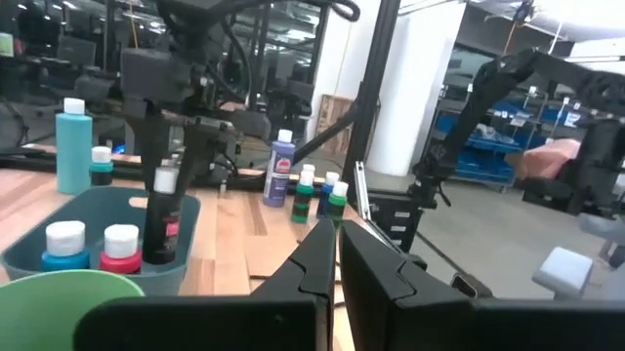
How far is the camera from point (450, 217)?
333.9 cm

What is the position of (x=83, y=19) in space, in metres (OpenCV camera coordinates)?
(-2.444, -1.691, 3.312)

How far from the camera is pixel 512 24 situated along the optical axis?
175.42 inches

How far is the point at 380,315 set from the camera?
66 mm

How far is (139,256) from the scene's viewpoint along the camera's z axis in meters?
0.302

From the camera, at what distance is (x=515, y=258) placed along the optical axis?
263.3 cm

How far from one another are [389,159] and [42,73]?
398.3cm

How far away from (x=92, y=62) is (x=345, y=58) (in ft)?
9.281

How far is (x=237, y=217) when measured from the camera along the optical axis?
61.2 centimetres

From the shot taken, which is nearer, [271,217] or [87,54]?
[271,217]

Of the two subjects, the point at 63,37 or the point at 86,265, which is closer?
the point at 86,265

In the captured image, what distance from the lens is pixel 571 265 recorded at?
2.605 feet

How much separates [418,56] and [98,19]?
11.574 feet

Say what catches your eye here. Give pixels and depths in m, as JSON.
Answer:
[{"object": "bin", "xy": [107, 211], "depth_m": 0.430}, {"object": "dark paint bottle", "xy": [160, 232], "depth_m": 0.326}]

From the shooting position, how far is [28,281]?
0.183 meters

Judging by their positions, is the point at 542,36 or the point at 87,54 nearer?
the point at 87,54

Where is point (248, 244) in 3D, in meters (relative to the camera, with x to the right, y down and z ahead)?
(-0.110, 0.109, 0.526)

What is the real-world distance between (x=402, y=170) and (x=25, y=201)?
3.788 m
